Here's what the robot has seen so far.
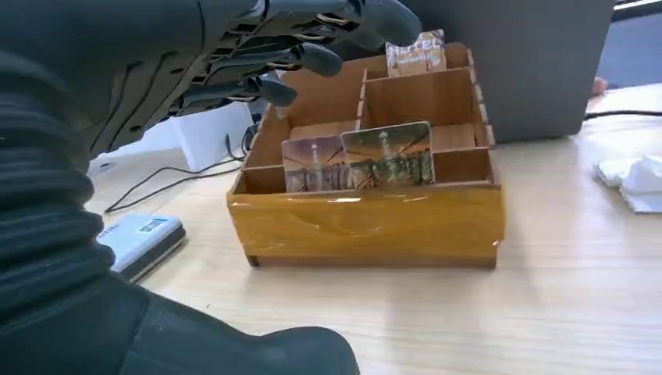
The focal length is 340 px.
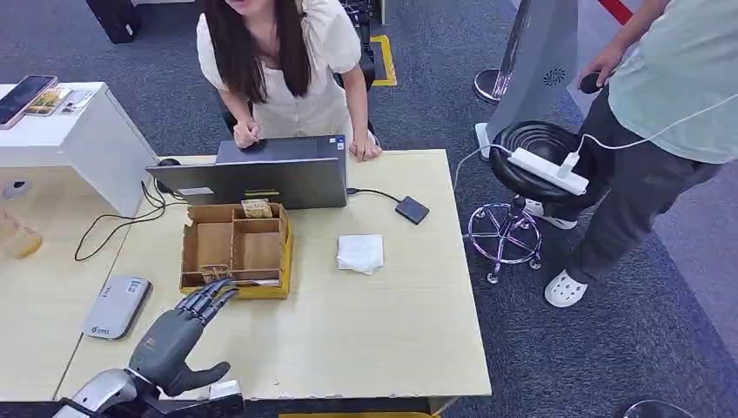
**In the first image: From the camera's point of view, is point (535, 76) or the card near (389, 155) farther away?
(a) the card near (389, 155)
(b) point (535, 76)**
b

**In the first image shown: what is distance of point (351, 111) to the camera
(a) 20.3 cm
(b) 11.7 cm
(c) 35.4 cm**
c

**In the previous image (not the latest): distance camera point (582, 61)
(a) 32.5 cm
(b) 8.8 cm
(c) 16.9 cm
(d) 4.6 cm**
a

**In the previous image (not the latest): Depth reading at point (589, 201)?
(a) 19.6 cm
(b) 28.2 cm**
b

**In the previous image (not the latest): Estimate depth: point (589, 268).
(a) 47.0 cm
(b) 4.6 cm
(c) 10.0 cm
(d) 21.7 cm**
d

